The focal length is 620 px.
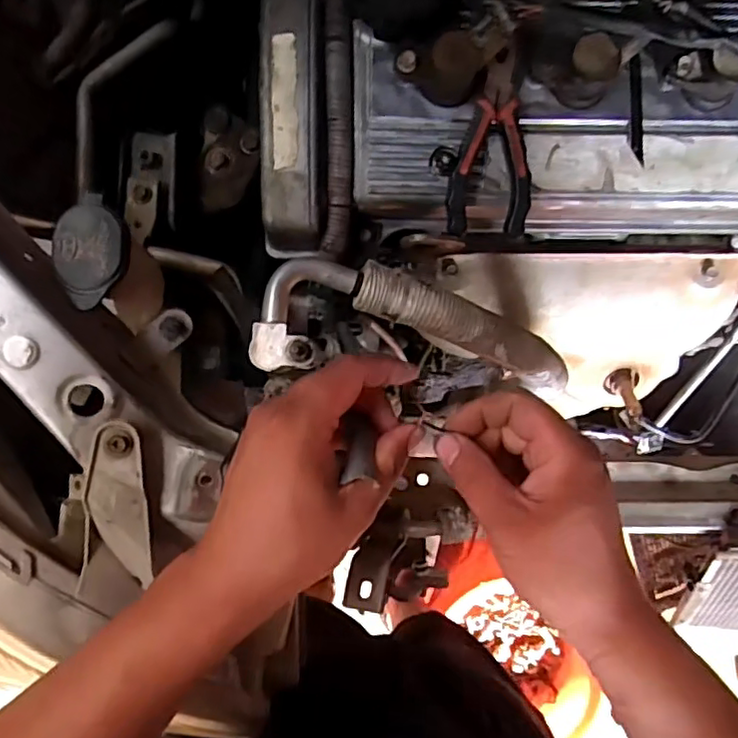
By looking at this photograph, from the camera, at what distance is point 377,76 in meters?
0.407

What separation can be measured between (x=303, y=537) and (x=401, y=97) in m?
0.287

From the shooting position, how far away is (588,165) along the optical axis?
421mm

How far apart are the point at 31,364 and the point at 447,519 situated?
289 millimetres

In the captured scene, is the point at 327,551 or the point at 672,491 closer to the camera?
the point at 327,551

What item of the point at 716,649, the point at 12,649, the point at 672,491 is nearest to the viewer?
the point at 12,649

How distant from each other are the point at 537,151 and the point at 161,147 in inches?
11.48

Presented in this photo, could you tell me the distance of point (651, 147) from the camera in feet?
1.374

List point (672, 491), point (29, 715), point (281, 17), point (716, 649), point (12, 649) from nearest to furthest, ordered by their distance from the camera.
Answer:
1. point (29, 715)
2. point (12, 649)
3. point (281, 17)
4. point (672, 491)
5. point (716, 649)

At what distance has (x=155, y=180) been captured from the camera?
492mm

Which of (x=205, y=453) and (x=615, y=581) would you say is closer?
(x=615, y=581)

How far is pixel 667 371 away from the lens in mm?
621

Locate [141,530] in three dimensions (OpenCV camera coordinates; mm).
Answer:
(-130, 92, 354)

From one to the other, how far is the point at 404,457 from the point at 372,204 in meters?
0.181

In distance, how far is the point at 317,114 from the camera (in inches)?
15.89

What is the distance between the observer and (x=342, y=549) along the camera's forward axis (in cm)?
32.5

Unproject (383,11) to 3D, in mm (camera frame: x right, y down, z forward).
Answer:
(9, -217, 378)

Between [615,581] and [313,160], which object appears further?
[313,160]

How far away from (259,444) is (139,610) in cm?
10.4

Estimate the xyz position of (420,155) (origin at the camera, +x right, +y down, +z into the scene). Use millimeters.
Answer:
(35, -144, 418)

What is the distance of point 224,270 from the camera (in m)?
0.483

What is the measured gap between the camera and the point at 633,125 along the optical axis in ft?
1.355

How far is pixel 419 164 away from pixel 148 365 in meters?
0.221
